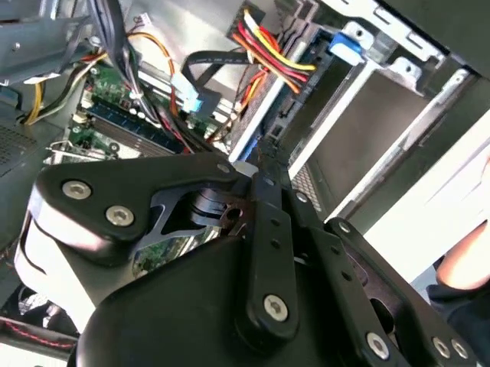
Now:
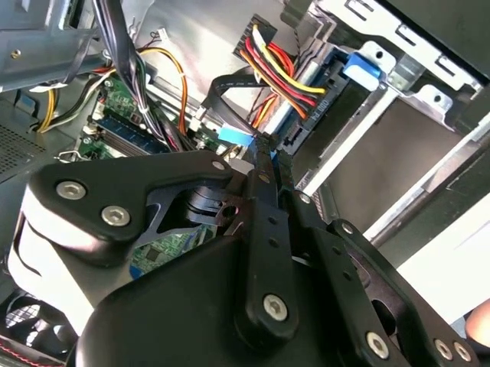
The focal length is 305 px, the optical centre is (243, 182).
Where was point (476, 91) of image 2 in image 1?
[440, 61]
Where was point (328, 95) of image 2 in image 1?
[317, 71]
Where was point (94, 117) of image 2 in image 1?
[84, 105]
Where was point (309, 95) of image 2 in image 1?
[301, 73]
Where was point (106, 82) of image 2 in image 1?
[92, 69]
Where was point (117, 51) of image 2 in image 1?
[114, 40]
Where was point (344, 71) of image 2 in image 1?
[330, 49]
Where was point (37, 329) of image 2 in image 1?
[49, 314]
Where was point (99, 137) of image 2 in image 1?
[89, 125]
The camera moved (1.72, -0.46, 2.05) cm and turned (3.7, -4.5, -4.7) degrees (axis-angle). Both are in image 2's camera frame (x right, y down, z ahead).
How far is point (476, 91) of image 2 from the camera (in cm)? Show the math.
Match in image 1: (440, 61)
Lens distortion: small
Without the rotation = (440, 61) rotated by (-3.7, 4.5, 4.7) degrees = (480, 95)
Disparity in x = 480 - 476 = 4 px, too small to triangulate
Depth ~ 13.1 cm
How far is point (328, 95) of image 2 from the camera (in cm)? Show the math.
Match in image 1: (317, 71)
Lens distortion: small
Without the rotation = (317, 71) rotated by (-3.7, 4.5, 4.7) degrees = (349, 98)
Disparity in x = 349 - 328 = 21 px
Pixels from centre = 349 - 243 = 106 px
Depth = (focal length * move right - pixels from centre * move ahead) / disparity = (305 * 1.72 - 106 * 2.05) / 21 = (524.6 - 217.3) / 21 = 307.3 / 21 = 14.6 cm
